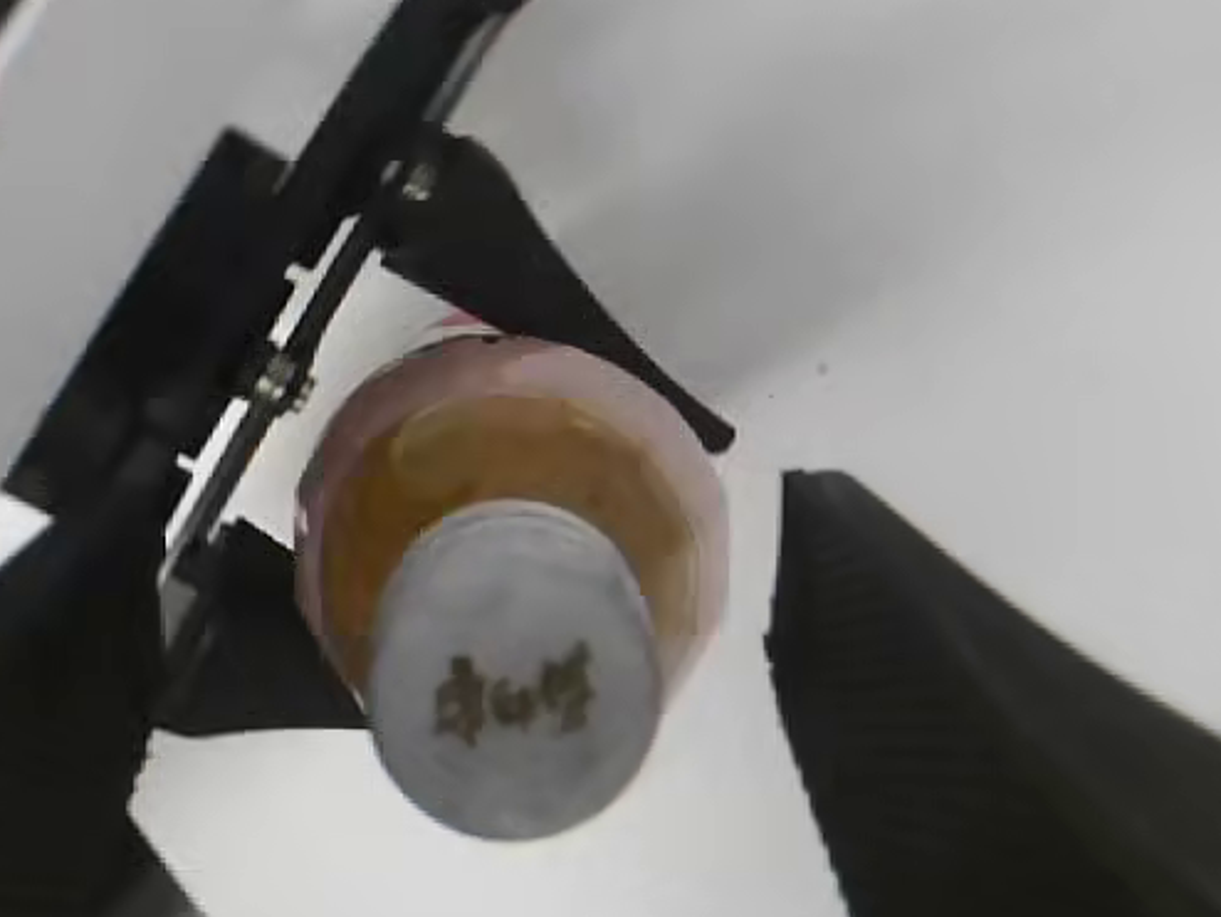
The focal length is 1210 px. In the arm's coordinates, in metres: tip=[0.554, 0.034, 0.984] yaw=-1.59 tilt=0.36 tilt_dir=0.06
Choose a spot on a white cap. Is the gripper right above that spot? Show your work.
White cap: pixel (517, 680)
Where the gripper would land: (476, 567)
Offset right in the image ≈ 0.003 m
Offset up in the image ≈ -0.007 m
Image right, in the arm's axes = (cos(yaw), sin(yaw)) = (cos(-1.59), sin(-1.59)) = (-0.019, -1.000)
Image up, in the arm's axes = (-sin(yaw), cos(yaw)) = (1.000, -0.019)
Move = offset right × image right + offset up × image up = 0.003 × (-0.019, -1.000) + (-0.007) × (1.000, -0.019) = (-0.007, -0.003) m
Goal = tip + move = (0.554, 0.034) + (-0.007, -0.003) = (0.547, 0.031) m
Length of the move = √((-0.007)² + (-0.003)²) = 0.008 m
Lined up (within 0.02 m)? 0.008 < 0.02, so yes
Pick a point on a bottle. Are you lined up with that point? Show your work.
Bottle: pixel (512, 530)
Where the gripper would land: (476, 567)
Offset right in the image ≈ 0.003 m
Offset up in the image ≈ 0.004 m
Image right, in the arm's axes = (cos(yaw), sin(yaw)) = (cos(-1.59), sin(-1.59)) = (-0.019, -1.000)
Image up, in the arm's axes = (-sin(yaw), cos(yaw)) = (1.000, -0.019)
Move = offset right × image right + offset up × image up = 0.003 × (-0.019, -1.000) + 0.004 × (1.000, -0.019) = (0.004, -0.003) m
Goal = tip + move = (0.554, 0.034) + (0.004, -0.003) = (0.558, 0.031) m
Length of the move = √(0.004² + (-0.003)²) = 0.005 m
Lined up (within 0.02 m)? 0.005 < 0.02, so yes
